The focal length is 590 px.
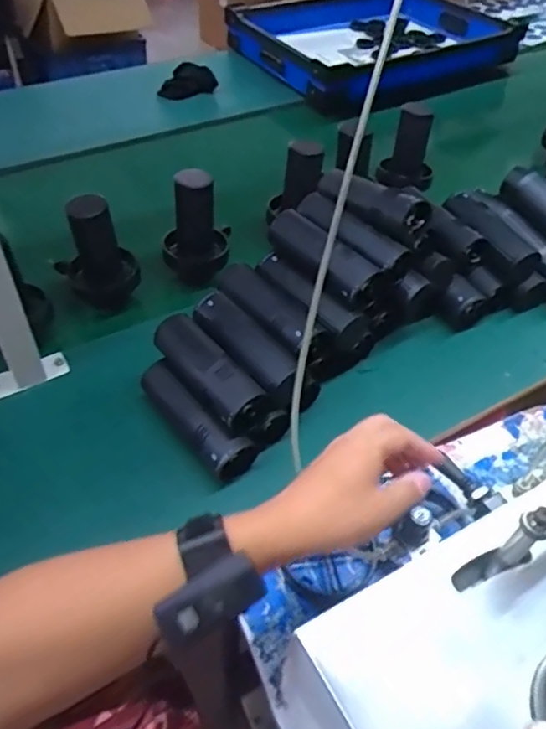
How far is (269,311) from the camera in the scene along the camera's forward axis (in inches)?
26.98

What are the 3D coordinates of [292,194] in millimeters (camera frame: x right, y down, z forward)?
(31, -267, 924)

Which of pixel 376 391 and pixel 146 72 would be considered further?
pixel 146 72

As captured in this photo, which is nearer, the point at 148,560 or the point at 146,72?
the point at 148,560

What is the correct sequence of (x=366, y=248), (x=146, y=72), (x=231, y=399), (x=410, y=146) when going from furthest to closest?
(x=146, y=72) > (x=410, y=146) > (x=366, y=248) > (x=231, y=399)

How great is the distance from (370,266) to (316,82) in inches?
28.69

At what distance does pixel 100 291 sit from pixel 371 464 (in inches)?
19.91

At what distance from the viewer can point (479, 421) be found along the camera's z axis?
76.5 cm

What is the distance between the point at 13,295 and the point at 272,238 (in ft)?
1.086

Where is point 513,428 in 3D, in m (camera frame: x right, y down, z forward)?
(0.307, 0.081, 0.769)

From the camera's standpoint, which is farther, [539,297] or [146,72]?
[146,72]

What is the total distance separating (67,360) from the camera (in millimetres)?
778

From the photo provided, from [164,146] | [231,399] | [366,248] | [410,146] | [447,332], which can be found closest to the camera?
[231,399]

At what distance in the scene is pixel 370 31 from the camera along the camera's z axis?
165.4 centimetres

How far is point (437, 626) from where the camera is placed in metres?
0.447

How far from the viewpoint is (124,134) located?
124.2cm

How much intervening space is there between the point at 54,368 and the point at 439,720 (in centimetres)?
58.0

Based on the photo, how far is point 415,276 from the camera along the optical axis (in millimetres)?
777

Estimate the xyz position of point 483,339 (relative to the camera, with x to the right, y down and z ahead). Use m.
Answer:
(0.310, -0.037, 0.883)

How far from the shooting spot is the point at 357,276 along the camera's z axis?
29.05 inches

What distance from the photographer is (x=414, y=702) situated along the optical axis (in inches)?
16.40

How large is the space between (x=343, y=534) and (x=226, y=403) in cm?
23.4

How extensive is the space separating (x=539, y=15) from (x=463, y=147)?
532 mm
